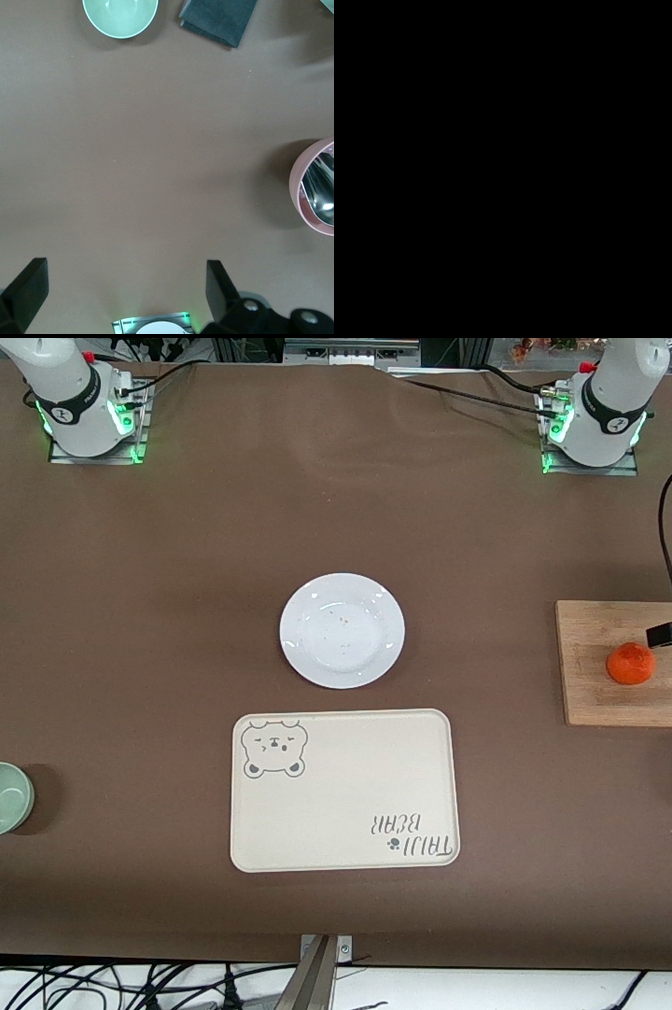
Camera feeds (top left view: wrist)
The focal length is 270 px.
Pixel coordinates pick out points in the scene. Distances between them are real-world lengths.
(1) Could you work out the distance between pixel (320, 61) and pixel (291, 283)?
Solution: approx. 0.504 metres
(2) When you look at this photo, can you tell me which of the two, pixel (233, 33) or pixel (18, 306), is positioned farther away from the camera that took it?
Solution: pixel (233, 33)
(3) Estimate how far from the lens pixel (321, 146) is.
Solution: approx. 0.489 metres
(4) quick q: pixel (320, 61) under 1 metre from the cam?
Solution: yes
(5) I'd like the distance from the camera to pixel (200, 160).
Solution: approx. 0.560 metres
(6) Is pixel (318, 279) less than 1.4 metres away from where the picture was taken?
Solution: yes
